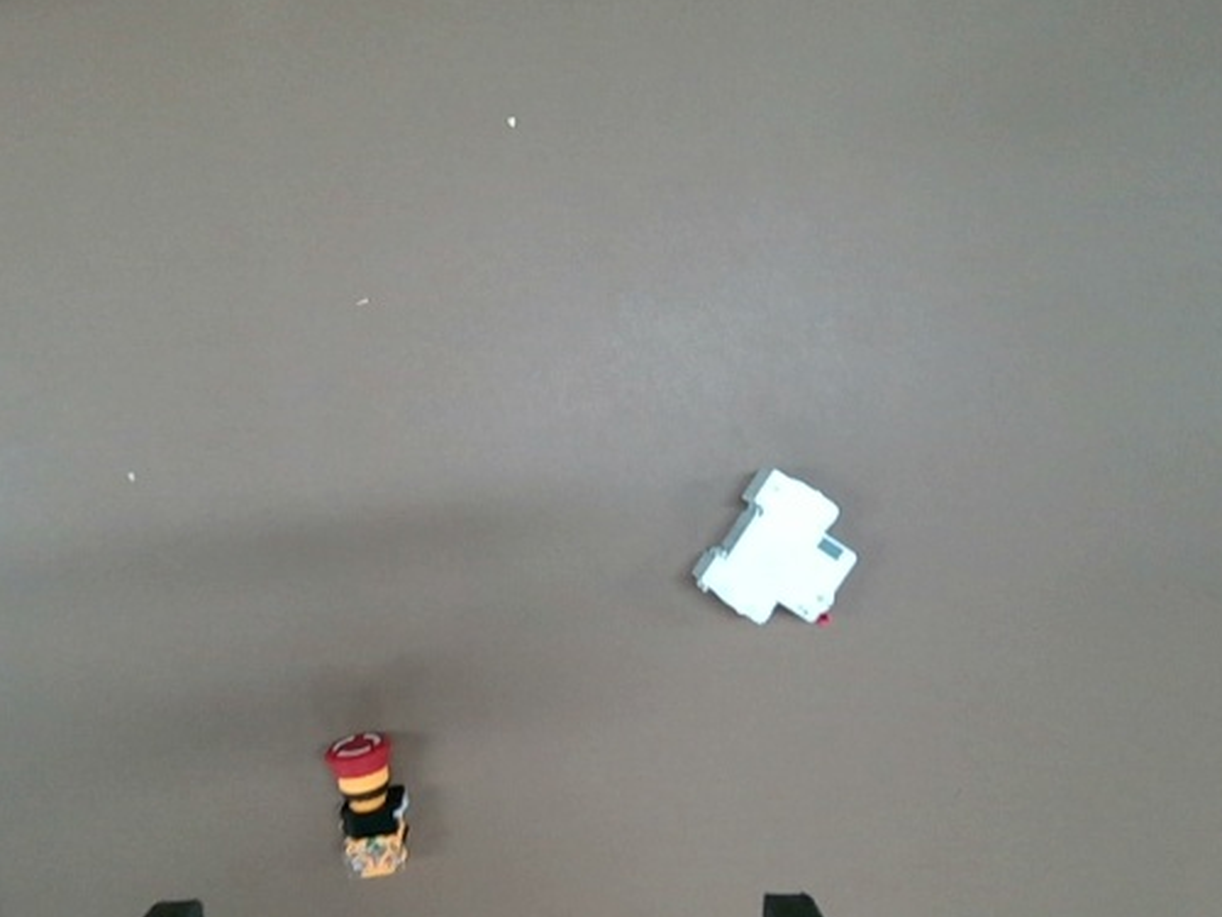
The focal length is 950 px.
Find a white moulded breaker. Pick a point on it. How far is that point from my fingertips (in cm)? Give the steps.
Where the fingertips would meet: at (484, 913), depth ~ 16.4 cm
White moulded breaker: at (776, 559), depth ~ 51.5 cm
Ahead = object depth - fingertip depth = 51.5 - 16.4 = 35.1 cm
Right of the fingertips ~ 13.6 cm
Down from the fingertips ~ -6.5 cm
Total distance = sqrt(ahead**2 + right**2 + down**2) = sqrt(35.1**2 + 13.6**2 + (-6.5)**2) = 38.2 cm
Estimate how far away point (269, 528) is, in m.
0.547
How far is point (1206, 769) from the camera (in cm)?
56.7
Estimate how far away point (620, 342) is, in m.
0.534
